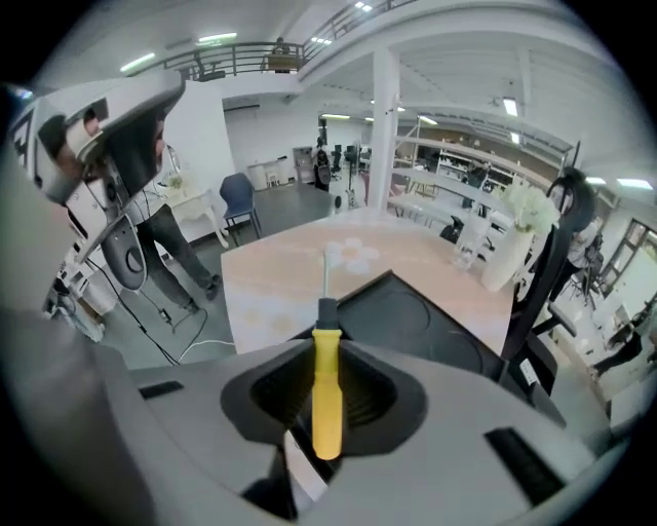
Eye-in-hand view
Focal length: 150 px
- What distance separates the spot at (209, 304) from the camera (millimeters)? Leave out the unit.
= 1252
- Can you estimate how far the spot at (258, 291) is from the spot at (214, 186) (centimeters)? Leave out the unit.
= 225.7
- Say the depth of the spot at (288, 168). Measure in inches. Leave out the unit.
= 173.2
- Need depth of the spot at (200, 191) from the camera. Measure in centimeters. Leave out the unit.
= 149.9
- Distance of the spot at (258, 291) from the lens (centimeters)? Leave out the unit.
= 36.5
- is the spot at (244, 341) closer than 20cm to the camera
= no
